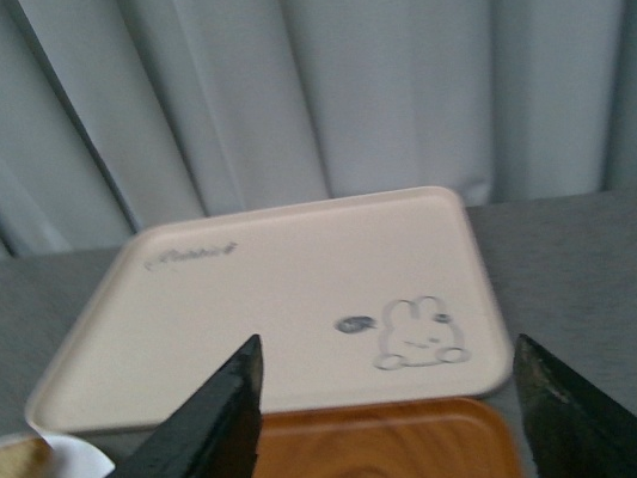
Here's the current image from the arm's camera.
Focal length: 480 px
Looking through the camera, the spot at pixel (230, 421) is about 78 millimetres away.
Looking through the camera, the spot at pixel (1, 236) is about 633 millimetres away.
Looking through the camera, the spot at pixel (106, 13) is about 434 millimetres away.
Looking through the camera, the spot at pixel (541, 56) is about 428 millimetres away.
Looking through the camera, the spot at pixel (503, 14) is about 418 millimetres away.
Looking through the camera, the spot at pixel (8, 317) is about 517 millimetres away.
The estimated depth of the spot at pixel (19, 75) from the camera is 476 millimetres.
